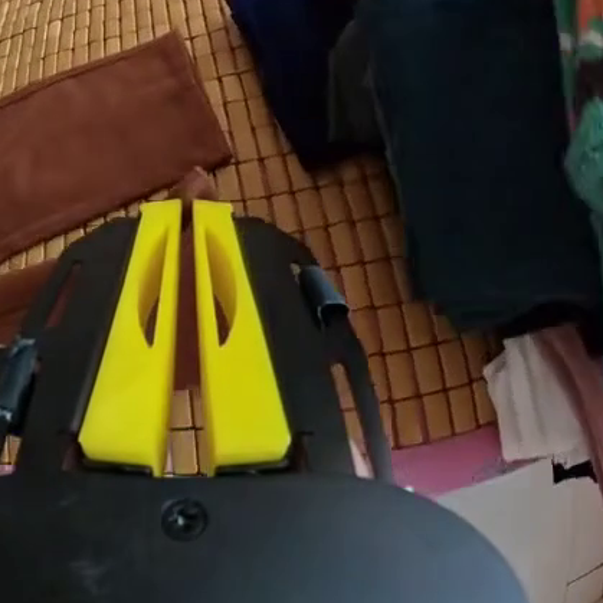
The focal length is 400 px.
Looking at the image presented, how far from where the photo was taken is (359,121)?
35.3 centimetres

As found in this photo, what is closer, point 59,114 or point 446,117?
point 446,117

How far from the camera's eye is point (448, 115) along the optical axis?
0.24 metres

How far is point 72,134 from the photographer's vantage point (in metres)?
0.40

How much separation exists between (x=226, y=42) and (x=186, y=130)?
141 millimetres

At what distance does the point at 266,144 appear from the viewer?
40.4 cm

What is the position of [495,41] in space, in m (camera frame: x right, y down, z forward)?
(0.139, -0.156, 0.219)

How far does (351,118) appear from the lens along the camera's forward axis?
1.167ft

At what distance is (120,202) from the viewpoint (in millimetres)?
387

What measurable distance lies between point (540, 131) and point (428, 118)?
74 mm

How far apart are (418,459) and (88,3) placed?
2.423 ft

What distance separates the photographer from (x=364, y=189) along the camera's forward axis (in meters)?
0.40

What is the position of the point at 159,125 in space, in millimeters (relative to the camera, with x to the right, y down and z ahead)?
(-158, -198, 407)

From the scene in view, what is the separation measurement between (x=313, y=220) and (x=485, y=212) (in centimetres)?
18.7

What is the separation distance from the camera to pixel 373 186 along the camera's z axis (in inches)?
15.63

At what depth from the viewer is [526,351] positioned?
0.32 meters

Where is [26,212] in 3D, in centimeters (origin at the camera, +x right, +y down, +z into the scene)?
(-31.5, -9.3, 38.3)

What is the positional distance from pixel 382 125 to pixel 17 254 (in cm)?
40.4

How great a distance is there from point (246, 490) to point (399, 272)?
34.7 cm

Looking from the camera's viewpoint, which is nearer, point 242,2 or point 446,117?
point 446,117

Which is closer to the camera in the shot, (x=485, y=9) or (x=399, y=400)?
(x=485, y=9)
